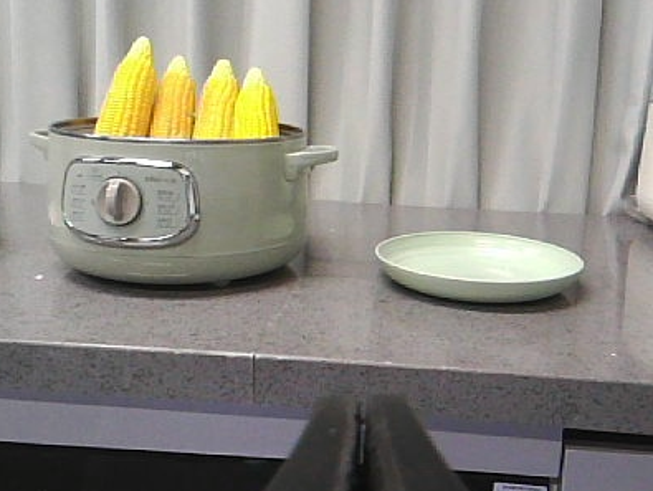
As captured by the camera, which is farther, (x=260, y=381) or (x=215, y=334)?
(x=215, y=334)

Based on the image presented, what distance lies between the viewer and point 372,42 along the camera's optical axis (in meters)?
1.144

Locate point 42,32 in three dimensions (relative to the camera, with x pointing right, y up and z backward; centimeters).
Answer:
(-40.5, 30.5, -120.9)

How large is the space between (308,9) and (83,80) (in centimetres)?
35.4

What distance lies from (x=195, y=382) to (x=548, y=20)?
0.774 metres

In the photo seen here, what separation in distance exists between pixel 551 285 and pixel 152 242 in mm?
341

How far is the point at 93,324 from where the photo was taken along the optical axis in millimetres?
646

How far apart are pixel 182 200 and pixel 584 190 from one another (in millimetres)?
684

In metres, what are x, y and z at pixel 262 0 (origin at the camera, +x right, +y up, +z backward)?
(-0.089, 0.339, -1.155)

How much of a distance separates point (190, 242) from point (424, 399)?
0.804ft

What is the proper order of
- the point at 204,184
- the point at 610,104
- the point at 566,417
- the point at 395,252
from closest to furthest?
1. the point at 566,417
2. the point at 204,184
3. the point at 395,252
4. the point at 610,104

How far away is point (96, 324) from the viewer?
64.6 cm

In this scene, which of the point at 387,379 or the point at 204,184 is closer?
the point at 387,379

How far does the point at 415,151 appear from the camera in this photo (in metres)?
1.194

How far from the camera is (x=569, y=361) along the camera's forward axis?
1.955 feet

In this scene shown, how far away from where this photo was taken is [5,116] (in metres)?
1.263

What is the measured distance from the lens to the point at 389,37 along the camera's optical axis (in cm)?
113.6

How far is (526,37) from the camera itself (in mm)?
1137

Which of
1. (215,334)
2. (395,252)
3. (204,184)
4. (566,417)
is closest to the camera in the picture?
(566,417)

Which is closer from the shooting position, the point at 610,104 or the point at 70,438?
the point at 70,438

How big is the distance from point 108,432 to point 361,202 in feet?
2.129

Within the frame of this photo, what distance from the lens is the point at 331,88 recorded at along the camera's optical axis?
118.6 cm

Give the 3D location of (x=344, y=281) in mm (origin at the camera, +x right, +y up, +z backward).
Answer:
(17, -35, -783)
